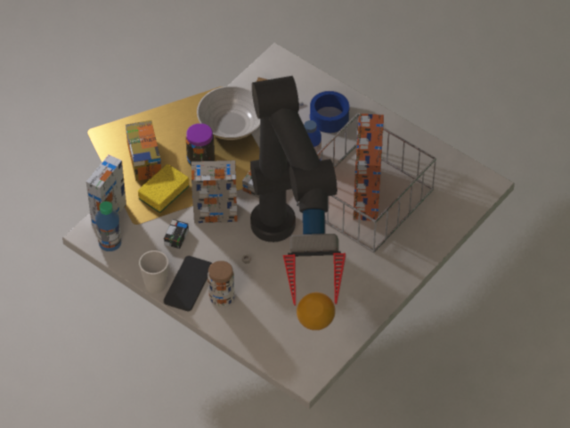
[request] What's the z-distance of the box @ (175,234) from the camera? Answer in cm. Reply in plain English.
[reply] Around 476 centimetres.
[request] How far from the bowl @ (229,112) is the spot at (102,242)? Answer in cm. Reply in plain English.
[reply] Estimated: 52 centimetres.
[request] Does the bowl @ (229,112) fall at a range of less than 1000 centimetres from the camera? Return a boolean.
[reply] true
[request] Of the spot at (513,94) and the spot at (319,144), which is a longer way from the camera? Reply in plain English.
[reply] the spot at (513,94)
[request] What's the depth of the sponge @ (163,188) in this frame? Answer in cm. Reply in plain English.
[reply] Estimated at 484 centimetres.
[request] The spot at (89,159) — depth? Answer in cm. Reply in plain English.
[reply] 583 centimetres, roughly.
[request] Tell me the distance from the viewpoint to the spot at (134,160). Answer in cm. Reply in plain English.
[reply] It's 484 centimetres away.
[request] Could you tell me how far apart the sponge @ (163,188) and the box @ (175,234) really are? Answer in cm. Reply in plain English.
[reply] It comes to 14 centimetres.
